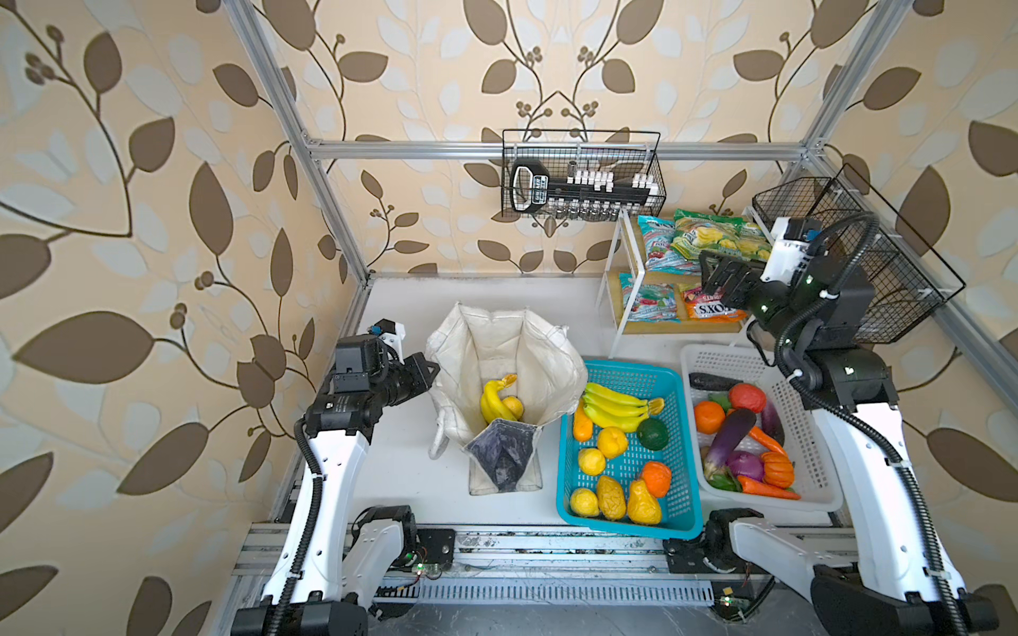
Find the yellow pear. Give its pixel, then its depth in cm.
(644, 508), 74.7 cm
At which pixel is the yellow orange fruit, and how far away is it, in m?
(612, 441), 0.841 m
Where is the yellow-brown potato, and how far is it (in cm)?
(611, 494), 78.0 cm
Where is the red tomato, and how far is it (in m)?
(744, 396), 0.896 m
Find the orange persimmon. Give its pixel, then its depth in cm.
(657, 475), 78.4 cm
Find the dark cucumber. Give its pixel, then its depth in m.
(710, 382), 0.942 m
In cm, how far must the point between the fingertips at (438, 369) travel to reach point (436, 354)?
3.0
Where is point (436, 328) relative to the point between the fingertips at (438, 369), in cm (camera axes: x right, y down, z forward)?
-0.4, -7.9, 0.0
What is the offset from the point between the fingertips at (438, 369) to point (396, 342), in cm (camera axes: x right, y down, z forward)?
-5.8, -5.7, -7.4
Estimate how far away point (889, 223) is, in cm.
73.9
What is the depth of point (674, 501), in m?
0.781
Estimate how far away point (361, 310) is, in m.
1.163
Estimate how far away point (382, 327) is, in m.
0.686
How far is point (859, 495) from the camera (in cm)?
40.7
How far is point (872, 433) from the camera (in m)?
0.393
